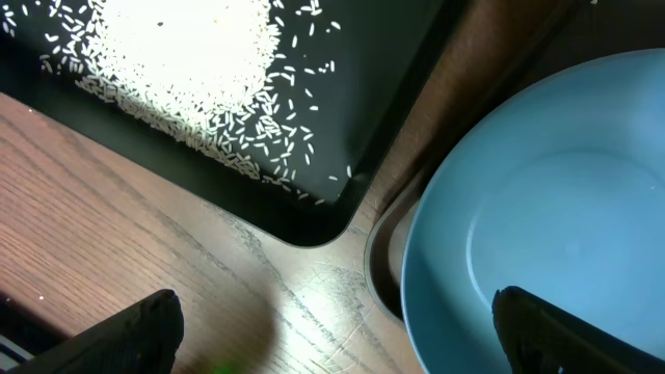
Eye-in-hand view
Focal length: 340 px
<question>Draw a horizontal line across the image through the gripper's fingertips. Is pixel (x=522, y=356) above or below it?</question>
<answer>Pixel (x=522, y=356) appears below the gripper's fingertips in the image.</answer>
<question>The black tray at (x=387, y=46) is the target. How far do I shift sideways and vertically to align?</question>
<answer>Go 2.9 cm right and 6.1 cm up.</answer>
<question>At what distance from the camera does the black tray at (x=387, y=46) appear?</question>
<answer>Its depth is about 18.5 cm.</answer>
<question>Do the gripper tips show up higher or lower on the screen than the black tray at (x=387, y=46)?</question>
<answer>The gripper tips are lower in the camera image.</answer>
